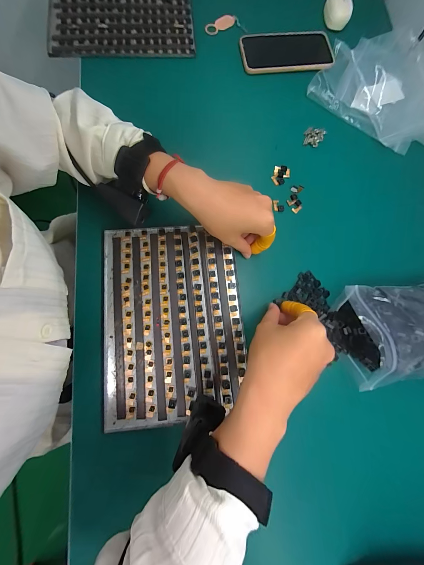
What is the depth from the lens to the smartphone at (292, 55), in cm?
41.5
